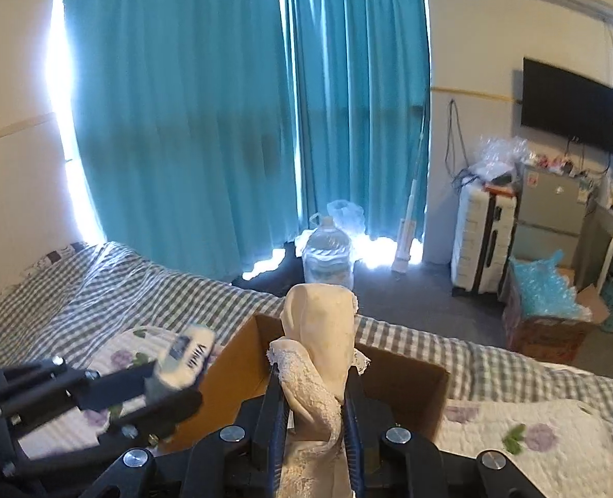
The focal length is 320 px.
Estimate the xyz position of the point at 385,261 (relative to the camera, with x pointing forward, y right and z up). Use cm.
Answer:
(210.3, 52.9, -8.1)

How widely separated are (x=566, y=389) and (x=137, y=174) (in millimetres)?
1434

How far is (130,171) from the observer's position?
1093mm

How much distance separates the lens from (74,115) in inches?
31.87

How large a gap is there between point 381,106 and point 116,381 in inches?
82.59

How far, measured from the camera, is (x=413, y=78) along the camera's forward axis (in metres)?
1.749

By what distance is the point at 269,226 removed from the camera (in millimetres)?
2063

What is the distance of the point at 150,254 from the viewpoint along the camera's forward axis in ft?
4.137

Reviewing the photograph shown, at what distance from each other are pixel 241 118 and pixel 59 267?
124.8 centimetres

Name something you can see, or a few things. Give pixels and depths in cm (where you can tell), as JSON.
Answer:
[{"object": "small grey fridge", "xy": [548, 216], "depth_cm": 128.6}, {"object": "white suitcase", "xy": [481, 239], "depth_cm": 148.3}, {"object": "black television", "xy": [572, 105]}, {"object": "water jug", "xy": [327, 257]}]

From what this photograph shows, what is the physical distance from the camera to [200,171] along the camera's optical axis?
4.762 ft

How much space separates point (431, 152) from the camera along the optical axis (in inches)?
72.06

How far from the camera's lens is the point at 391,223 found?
2169 mm

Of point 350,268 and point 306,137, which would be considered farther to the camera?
point 306,137

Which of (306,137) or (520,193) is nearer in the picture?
(520,193)

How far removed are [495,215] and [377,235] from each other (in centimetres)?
94.6

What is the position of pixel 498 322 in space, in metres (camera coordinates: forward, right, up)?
(1.465, 1.042, -0.370)

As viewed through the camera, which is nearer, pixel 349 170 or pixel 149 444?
pixel 149 444
